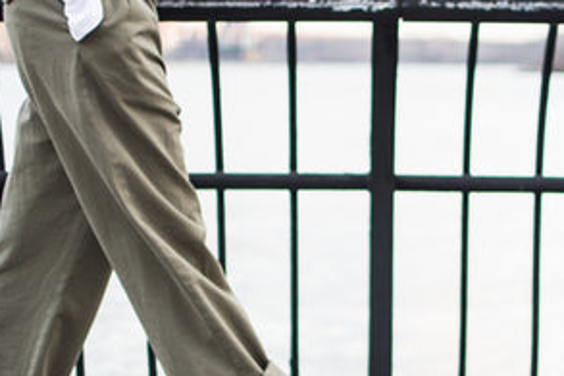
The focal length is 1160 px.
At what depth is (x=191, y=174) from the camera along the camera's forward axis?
124 inches

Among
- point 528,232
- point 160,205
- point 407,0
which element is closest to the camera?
point 160,205

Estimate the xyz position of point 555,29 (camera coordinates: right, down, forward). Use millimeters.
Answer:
(753, -435, 3191)

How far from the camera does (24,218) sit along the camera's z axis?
2.68 m

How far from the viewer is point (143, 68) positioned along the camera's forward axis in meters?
2.51

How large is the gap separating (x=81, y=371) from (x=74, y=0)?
1.30 m

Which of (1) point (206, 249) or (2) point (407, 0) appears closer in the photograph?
(1) point (206, 249)

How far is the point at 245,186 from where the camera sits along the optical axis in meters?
3.18

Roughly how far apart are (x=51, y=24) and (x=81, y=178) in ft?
1.09

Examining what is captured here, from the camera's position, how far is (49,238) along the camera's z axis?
268cm

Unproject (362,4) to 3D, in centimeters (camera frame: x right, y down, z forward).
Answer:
(21, -48, 306)

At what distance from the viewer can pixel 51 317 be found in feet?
8.73

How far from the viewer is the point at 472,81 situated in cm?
334

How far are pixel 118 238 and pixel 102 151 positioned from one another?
20 centimetres

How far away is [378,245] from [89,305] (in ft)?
2.78

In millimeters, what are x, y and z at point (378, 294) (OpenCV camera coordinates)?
(265, 291, 3182)

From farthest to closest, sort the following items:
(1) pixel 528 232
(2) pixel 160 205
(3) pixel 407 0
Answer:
(1) pixel 528 232
(3) pixel 407 0
(2) pixel 160 205

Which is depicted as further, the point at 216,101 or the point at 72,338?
the point at 216,101

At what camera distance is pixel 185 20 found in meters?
3.10

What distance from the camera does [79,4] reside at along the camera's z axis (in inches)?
93.9

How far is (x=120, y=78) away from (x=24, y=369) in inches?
28.3

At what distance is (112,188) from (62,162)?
0.57ft
